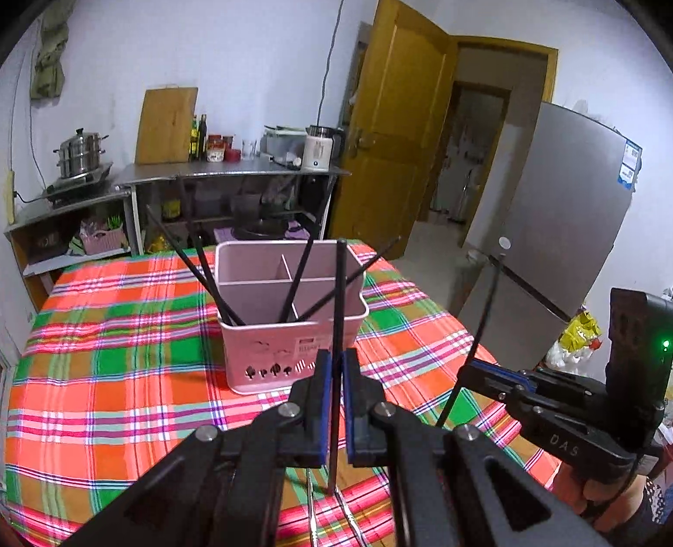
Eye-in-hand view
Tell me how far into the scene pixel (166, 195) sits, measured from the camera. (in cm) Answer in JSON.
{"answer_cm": 120.0}
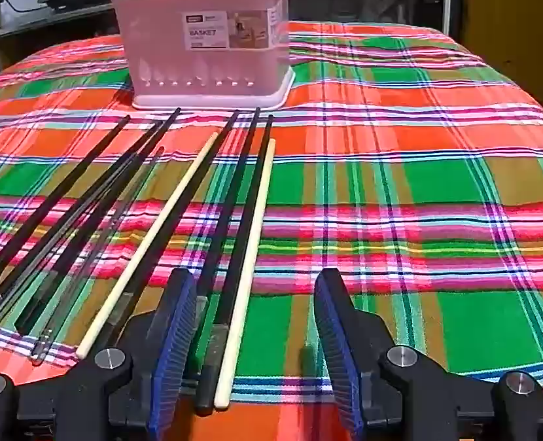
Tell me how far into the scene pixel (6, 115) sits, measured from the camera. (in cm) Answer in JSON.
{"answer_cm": 36.4}
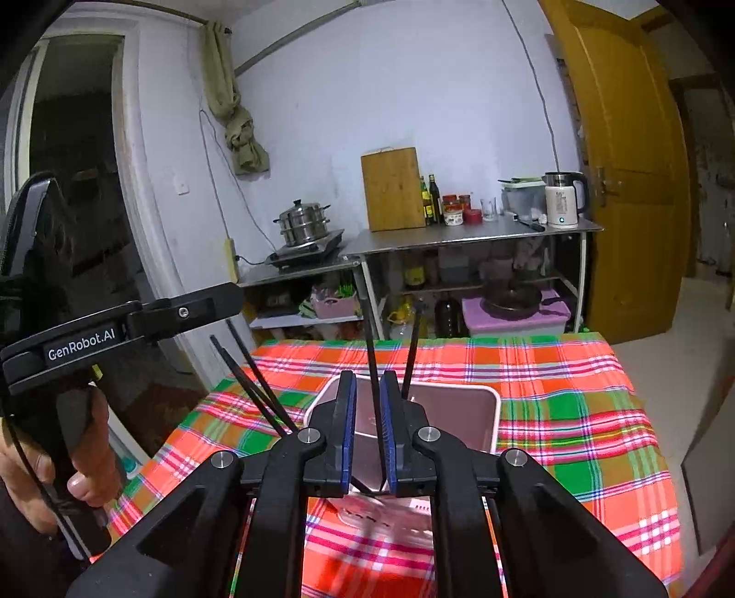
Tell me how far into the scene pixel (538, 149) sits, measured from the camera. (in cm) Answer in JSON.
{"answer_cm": 114.7}
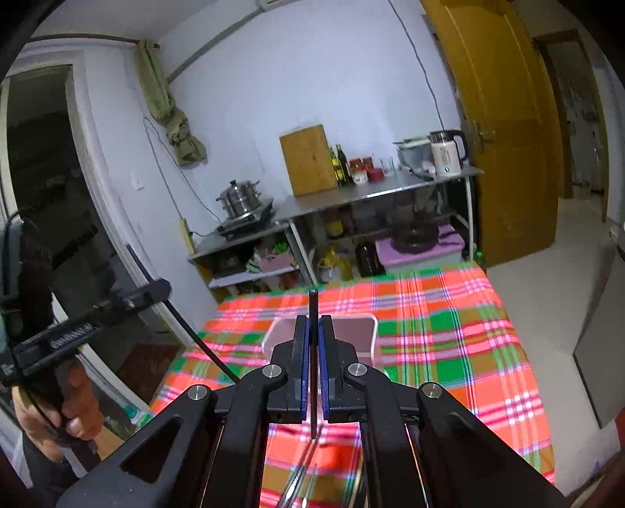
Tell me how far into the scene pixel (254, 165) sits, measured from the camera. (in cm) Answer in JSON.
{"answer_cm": 158.1}
